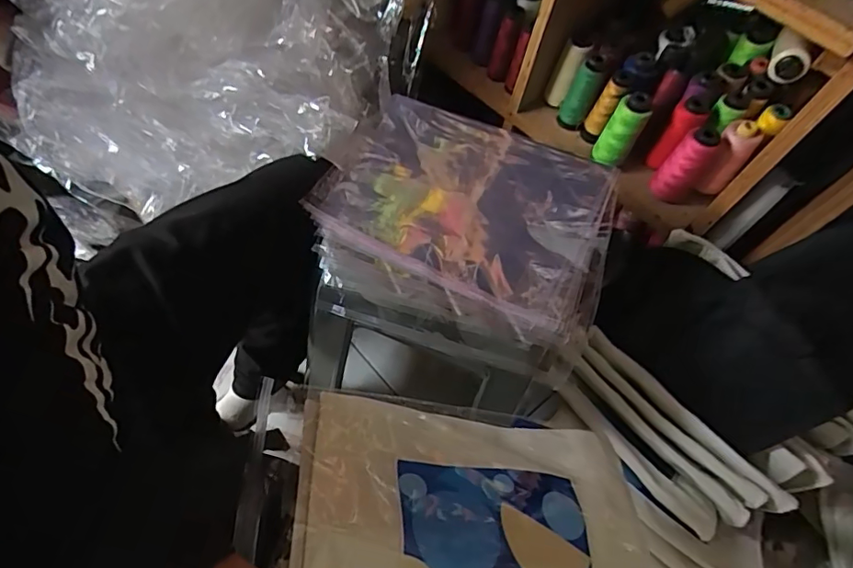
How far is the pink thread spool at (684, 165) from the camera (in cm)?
72.7
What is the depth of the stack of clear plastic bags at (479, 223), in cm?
57.6
